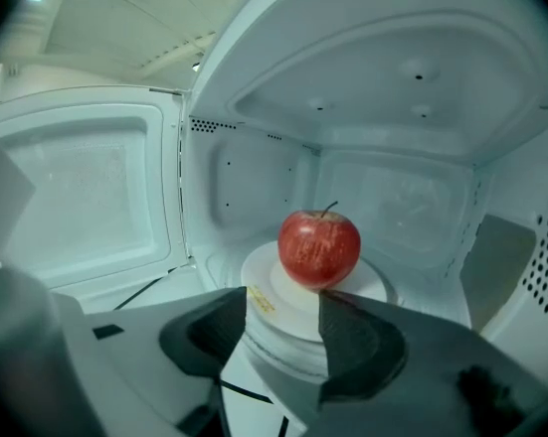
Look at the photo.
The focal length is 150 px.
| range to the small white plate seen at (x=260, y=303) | 12.7 cm. |
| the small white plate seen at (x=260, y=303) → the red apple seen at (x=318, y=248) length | 7.4 cm. |
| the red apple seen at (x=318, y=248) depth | 10.7 cm. |
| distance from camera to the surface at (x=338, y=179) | 27.1 cm. |
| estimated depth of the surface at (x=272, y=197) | 27.1 cm. |
